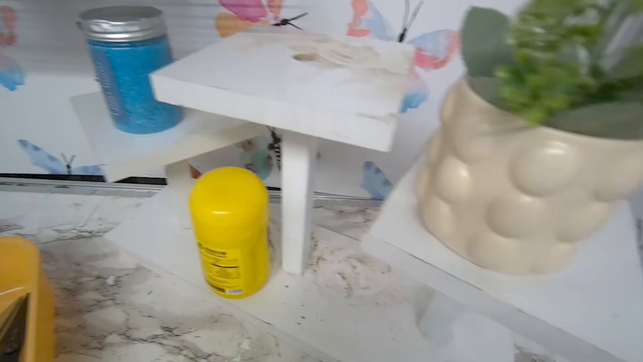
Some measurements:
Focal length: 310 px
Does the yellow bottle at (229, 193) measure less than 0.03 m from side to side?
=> No.
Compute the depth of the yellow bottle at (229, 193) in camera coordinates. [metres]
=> 0.265 m.
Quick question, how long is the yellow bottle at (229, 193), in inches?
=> 4.9 in.
